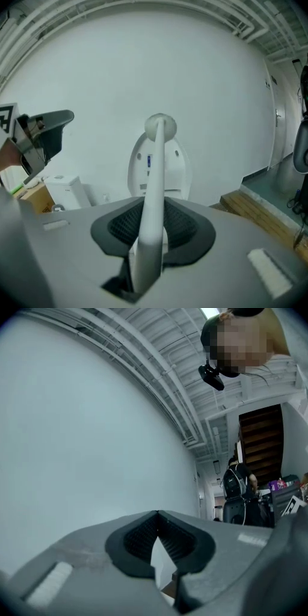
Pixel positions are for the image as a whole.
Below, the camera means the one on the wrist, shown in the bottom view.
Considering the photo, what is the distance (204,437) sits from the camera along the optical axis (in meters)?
1.826

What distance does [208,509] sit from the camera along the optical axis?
2832 millimetres

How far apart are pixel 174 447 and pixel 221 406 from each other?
134.2 cm

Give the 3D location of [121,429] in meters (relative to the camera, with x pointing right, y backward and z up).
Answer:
(-0.261, -0.681, 0.263)

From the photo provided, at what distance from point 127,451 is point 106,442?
0.552ft

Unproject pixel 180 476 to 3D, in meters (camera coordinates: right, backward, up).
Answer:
(0.408, -1.372, -0.230)

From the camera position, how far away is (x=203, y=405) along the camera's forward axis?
151.0 centimetres

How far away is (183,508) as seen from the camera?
119.8 cm

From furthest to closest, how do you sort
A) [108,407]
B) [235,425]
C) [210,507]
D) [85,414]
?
1. [210,507]
2. [235,425]
3. [108,407]
4. [85,414]

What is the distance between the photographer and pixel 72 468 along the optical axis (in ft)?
1.162

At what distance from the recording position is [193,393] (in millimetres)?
1329

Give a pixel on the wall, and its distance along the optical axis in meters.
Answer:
[79, 428], 0.423 meters

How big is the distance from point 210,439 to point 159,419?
1607 mm

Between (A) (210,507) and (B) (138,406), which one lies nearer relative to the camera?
(B) (138,406)

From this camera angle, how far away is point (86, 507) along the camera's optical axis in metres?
0.352

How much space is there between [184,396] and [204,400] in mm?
614

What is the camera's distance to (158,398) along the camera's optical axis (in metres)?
1.367

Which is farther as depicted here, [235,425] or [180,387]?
[235,425]
